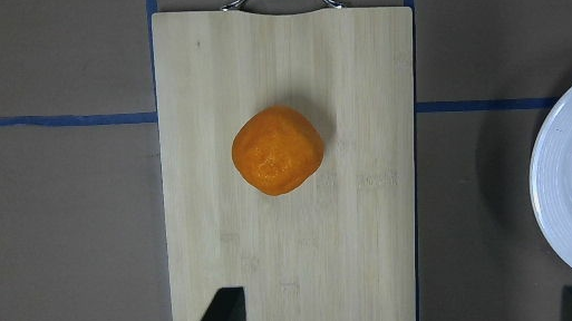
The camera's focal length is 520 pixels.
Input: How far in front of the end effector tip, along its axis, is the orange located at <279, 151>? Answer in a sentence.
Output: Along where the gripper points, the separation between its tips and the orange located at <279, 151> is 265 mm.
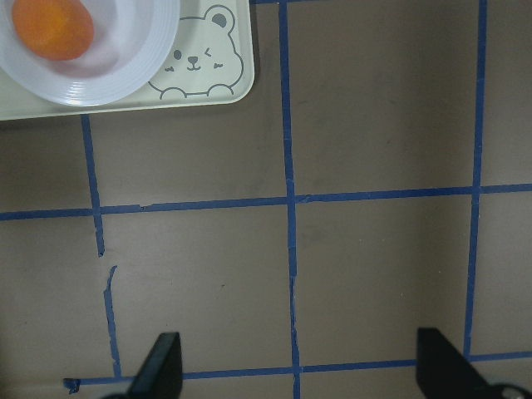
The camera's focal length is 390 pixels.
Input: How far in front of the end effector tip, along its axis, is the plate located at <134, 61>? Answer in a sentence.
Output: Along where the gripper points, the separation between its tips and the plate located at <134, 61> is 314 mm.
